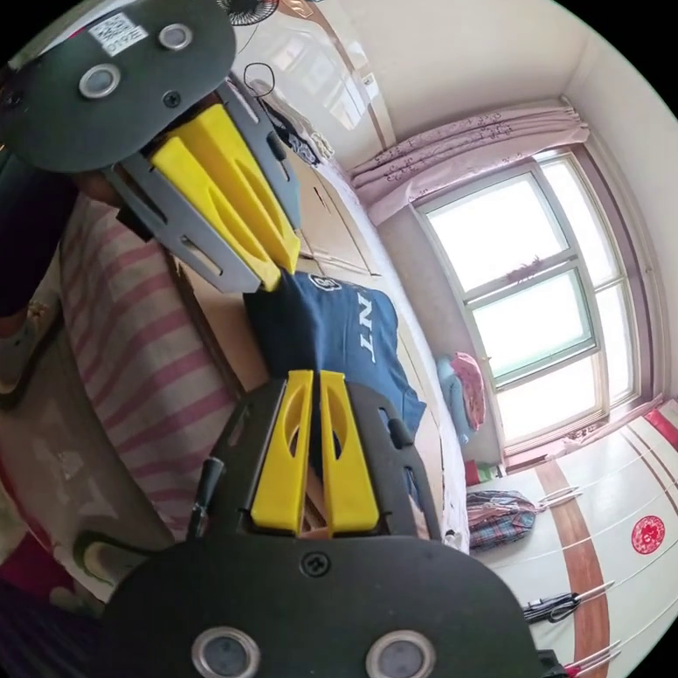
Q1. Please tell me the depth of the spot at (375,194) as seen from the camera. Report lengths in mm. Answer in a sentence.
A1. The camera is separated from the spot at (375,194) by 6720 mm.

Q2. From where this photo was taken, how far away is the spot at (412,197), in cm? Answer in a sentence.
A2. The estimated depth of the spot at (412,197) from the camera is 664 cm.

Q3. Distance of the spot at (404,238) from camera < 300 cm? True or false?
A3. False.

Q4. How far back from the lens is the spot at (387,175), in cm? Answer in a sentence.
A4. The spot at (387,175) has a depth from the camera of 647 cm.

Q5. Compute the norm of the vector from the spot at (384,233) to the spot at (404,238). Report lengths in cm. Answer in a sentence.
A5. Between the spot at (384,233) and the spot at (404,238), the distance is 58 cm.

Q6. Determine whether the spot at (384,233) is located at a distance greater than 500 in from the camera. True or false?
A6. False.

